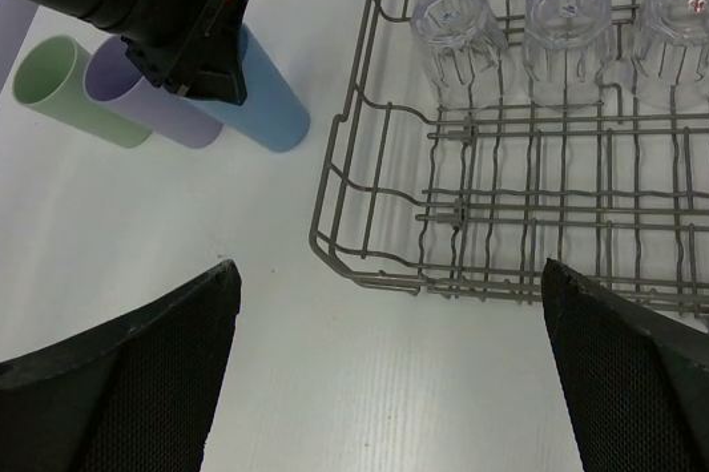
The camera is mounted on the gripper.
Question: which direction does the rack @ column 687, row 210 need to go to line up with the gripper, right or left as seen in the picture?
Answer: left

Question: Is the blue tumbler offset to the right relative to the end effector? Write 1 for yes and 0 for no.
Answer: 0

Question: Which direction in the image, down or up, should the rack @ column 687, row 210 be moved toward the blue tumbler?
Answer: up

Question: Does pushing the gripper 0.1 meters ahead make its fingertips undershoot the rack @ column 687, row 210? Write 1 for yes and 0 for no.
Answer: 1

